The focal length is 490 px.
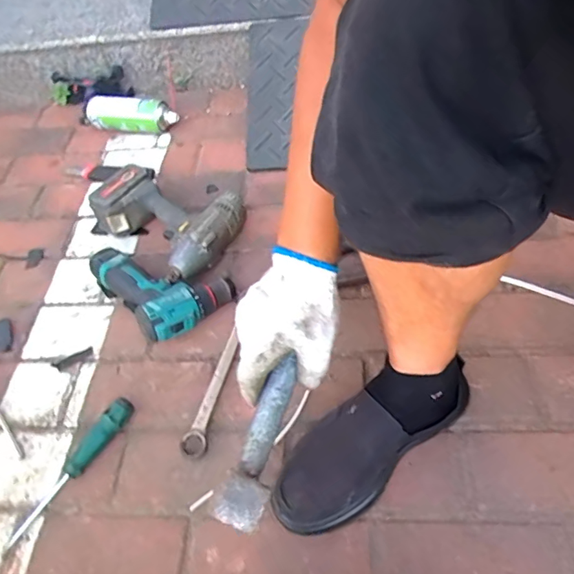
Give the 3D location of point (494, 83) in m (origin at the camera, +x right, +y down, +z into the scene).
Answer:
(0.095, -0.093, 0.223)

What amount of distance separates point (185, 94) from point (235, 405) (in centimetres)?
74.8

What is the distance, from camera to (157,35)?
1004 mm

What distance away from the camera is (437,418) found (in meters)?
0.514

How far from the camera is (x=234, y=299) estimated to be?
28.10 inches

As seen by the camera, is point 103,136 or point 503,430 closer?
point 503,430

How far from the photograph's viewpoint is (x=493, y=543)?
49.6cm

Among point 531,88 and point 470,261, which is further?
point 470,261

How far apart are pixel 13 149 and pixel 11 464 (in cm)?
76.9

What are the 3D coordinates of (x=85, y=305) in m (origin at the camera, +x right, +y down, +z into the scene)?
(-0.315, 0.029, 0.763)

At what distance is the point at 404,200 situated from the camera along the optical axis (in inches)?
9.97

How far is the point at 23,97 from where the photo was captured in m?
1.195

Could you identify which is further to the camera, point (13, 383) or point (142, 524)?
point (13, 383)

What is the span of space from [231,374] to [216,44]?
72.7cm

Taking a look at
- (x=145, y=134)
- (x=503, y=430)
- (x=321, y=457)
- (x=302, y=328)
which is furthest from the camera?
(x=145, y=134)

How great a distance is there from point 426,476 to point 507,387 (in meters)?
0.154

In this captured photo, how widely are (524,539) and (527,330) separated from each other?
0.260 meters

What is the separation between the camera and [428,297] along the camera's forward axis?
375 mm

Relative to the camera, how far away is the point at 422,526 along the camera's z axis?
1.685ft

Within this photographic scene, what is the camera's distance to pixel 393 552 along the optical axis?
50.2cm

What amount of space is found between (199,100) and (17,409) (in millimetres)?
720

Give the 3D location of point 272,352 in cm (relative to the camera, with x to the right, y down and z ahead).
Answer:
(-1.3, 5.8, 42.8)

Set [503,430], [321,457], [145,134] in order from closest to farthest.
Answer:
1. [321,457]
2. [503,430]
3. [145,134]
